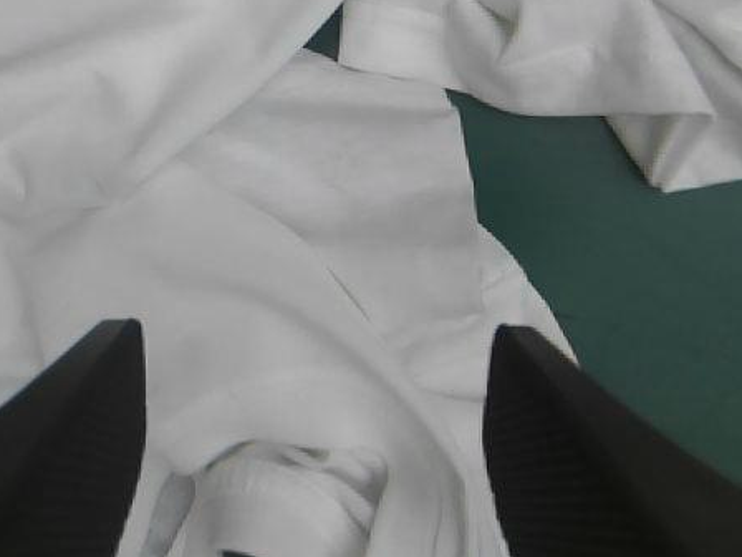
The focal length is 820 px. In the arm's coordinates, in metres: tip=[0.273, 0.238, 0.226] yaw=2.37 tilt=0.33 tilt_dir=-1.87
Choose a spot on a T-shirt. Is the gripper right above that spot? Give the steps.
T-shirt: at (111, 105)
Where the gripper would land: (375, 243)
Error right in the image: about -0.081 m
Error up in the image: about 0.041 m
Image right, in the arm's axes = (cos(yaw), sin(yaw)) = (cos(2.37), sin(2.37)) = (-0.717, 0.697)
Image up, in the arm's axes = (-sin(yaw), cos(yaw)) = (-0.697, -0.717)
Move = error right * image right + error up * image up = -0.081 * (-0.717, 0.697) + 0.041 * (-0.697, -0.717) = (0.029, -0.086) m
New position = tip + move = (0.273, 0.238) + (0.029, -0.086) = (0.302, 0.152) m
Distance to move = sqrt(0.029^2 + (-0.086)^2) = 0.091 m
Lined up (within 0.02 m)? 0.091 >= 0.02, so no
